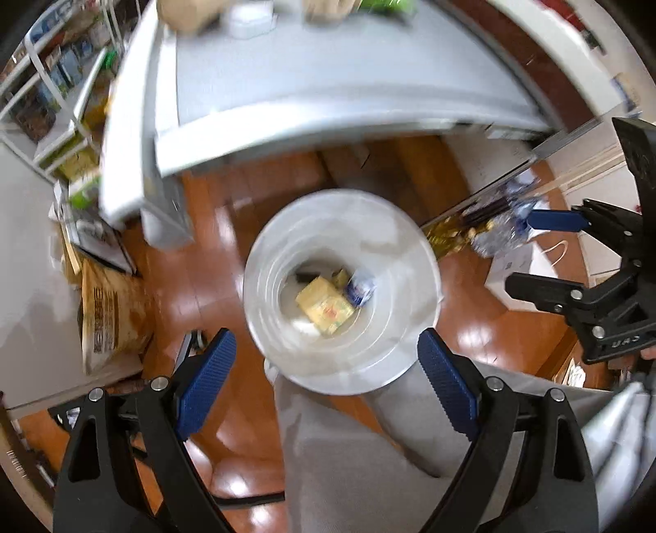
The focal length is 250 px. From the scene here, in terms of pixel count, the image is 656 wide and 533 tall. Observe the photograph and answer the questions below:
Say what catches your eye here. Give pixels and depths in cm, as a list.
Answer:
- white trash bin [414, 262]: 38.6 cm
- blue-and-white pack [361, 287]: 53.4 cm
- wooden floor [197, 287]: 74.8 cm
- yellow packet [323, 306]: 50.6 cm

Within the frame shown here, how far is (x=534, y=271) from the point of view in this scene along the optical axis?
0.73m

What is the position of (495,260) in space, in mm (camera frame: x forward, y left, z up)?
(980, -793, 37)

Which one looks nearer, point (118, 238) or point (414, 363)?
point (414, 363)

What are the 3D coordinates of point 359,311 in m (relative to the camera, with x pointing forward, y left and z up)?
(0.526, -0.073, -0.093)

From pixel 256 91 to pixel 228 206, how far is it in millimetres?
783

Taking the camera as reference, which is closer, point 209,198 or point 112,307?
point 112,307

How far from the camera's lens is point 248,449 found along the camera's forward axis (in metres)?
0.70

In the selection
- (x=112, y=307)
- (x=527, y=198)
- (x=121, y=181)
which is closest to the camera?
(x=121, y=181)

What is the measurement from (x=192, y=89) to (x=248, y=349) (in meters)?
0.77

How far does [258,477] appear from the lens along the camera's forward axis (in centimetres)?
67.7

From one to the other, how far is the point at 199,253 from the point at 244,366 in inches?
15.81

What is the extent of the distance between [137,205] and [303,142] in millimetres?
87

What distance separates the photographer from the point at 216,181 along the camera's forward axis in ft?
2.69

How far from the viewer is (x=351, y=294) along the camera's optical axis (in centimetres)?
53.0

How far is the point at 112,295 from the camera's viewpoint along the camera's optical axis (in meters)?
0.47

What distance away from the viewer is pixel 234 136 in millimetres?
88

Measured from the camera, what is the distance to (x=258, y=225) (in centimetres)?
82.3
